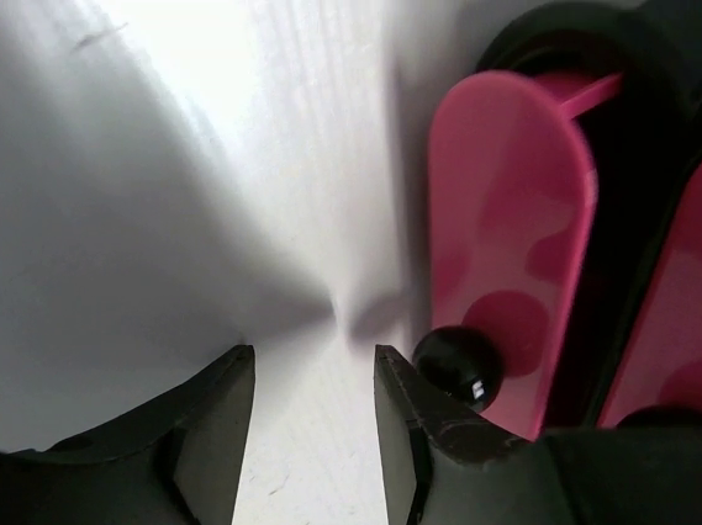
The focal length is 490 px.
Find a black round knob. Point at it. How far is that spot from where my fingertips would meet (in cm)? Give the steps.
Where the fingertips would meet: pixel (311, 354), depth ≈ 14.9 cm
Black round knob: pixel (459, 366), depth ≈ 14.3 cm
Ahead = object depth - fingertip depth = 14.3 - 14.9 = -0.6 cm
Right of the fingertips ≈ 4.4 cm
Down from the fingertips ≈ 0.3 cm
Distance = √(ahead² + right² + down²) = √((-0.6)² + 4.4² + 0.3²) = 4.5 cm
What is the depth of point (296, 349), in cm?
16.5
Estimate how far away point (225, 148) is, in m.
0.115
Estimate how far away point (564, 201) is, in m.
0.104
